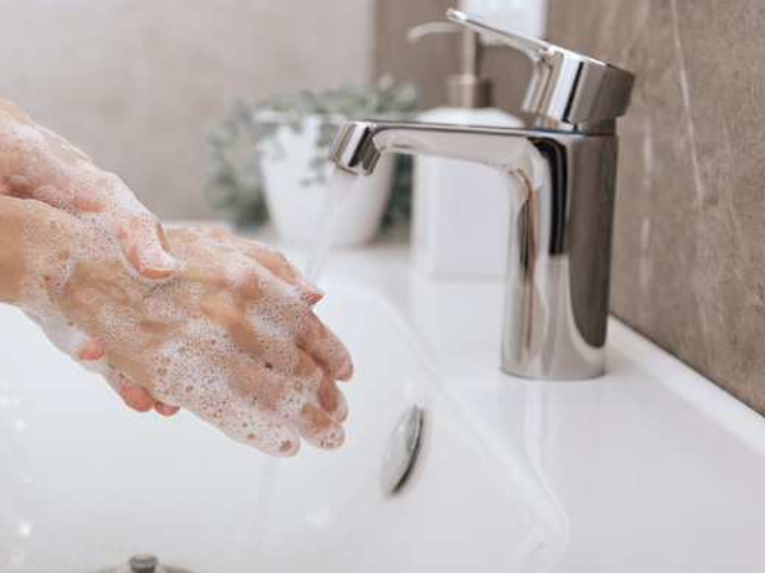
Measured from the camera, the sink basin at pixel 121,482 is 933 mm away.
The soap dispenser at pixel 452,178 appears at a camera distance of 1053 mm.
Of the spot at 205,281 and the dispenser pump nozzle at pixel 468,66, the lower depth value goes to the spot at 205,281.
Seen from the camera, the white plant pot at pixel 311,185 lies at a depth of 1188 mm.
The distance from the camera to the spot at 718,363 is 836 mm.
